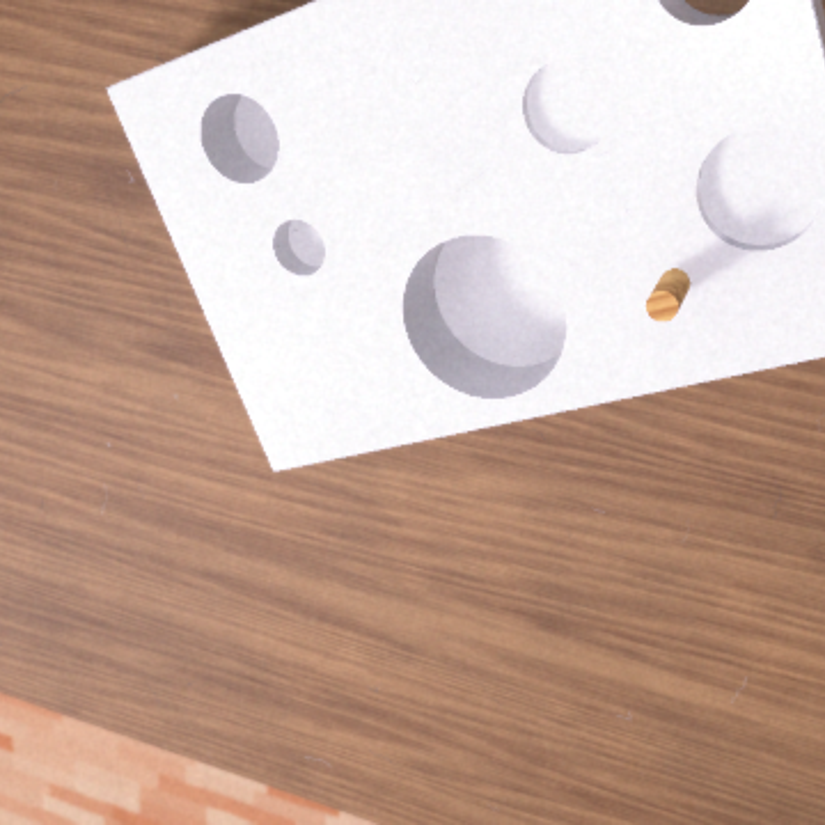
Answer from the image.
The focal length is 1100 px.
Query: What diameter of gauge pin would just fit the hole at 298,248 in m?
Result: Around 0.013 meters
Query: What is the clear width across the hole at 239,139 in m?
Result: Around 0.020 meters
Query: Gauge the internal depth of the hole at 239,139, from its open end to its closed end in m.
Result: Around 0.015 meters
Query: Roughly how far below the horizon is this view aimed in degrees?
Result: Around 57 degrees
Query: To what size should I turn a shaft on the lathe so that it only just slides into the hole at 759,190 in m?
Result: Around 0.025 meters
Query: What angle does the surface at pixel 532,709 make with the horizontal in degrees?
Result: Around 0 degrees
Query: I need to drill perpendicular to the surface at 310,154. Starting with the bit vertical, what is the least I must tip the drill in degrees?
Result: Around 0 degrees
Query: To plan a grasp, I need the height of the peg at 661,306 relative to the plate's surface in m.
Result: Around 0.016 meters
